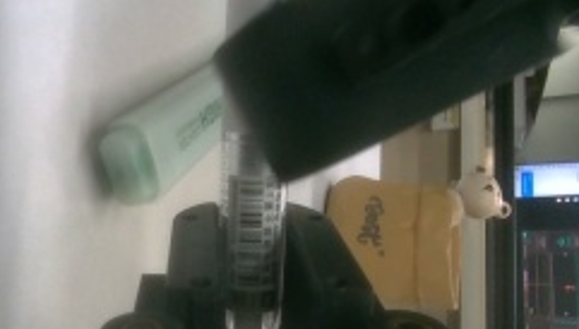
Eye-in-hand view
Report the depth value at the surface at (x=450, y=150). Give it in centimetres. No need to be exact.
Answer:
161 cm
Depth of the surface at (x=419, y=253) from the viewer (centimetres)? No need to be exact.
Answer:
32 cm
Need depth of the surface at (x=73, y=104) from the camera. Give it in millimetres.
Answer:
130 mm
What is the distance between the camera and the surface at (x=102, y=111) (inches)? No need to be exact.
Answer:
6 in
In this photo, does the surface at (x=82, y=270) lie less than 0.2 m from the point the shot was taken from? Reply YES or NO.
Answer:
YES
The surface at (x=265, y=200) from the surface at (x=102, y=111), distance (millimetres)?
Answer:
78 mm
